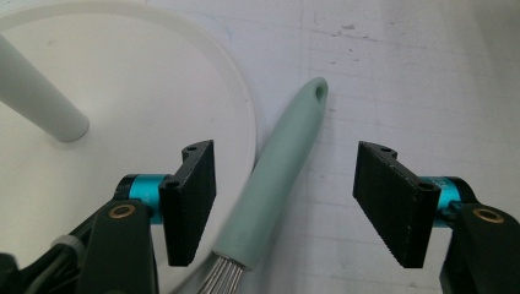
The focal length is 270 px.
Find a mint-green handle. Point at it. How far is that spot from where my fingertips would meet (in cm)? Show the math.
Where the fingertips would meet: at (282, 164), depth ≈ 11.4 cm
Mint-green handle: at (240, 244), depth ≈ 11.7 cm
Ahead = object depth - fingertip depth = 11.7 - 11.4 = 0.3 cm
Right of the fingertips ≈ -1.8 cm
Down from the fingertips ≈ 3.5 cm
Straight-line distance = √(ahead² + right² + down²) = √(0.3² + (-1.8)² + 3.5²) = 3.9 cm
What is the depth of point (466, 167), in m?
0.176
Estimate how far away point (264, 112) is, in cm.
17.7
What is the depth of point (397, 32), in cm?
22.2
